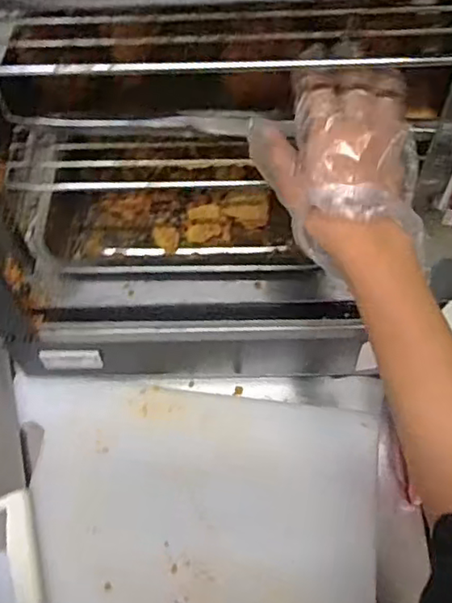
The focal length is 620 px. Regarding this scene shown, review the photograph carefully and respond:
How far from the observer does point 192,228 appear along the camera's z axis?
61.4 centimetres

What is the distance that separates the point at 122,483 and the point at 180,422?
0.085 m

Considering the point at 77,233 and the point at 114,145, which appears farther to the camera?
the point at 77,233

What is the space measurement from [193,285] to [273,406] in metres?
0.154

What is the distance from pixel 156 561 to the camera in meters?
0.582

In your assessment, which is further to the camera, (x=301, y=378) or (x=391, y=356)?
(x=301, y=378)

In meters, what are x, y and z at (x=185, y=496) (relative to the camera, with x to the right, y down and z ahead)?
(-0.041, 0.195, 0.613)

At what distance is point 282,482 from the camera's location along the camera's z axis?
60.7 centimetres

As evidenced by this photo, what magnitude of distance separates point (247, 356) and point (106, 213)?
220 millimetres

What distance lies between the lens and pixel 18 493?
61.0cm

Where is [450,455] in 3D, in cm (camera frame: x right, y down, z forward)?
(13.1, 9.0, 37.0)

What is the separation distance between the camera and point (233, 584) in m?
0.566

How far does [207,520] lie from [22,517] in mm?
183

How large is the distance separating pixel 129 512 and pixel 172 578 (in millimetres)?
75

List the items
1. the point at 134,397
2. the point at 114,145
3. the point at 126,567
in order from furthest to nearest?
the point at 134,397 > the point at 126,567 > the point at 114,145

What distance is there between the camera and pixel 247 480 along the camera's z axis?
61.5 cm

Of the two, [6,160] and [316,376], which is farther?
[316,376]

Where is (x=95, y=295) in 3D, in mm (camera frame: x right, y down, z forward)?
(-127, -6, 598)

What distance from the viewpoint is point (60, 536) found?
1.939 ft

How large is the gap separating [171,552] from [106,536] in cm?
6.5

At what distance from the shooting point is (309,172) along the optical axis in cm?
39.0

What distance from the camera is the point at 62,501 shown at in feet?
2.000

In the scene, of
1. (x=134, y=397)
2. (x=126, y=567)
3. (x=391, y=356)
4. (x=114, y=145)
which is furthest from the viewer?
(x=134, y=397)
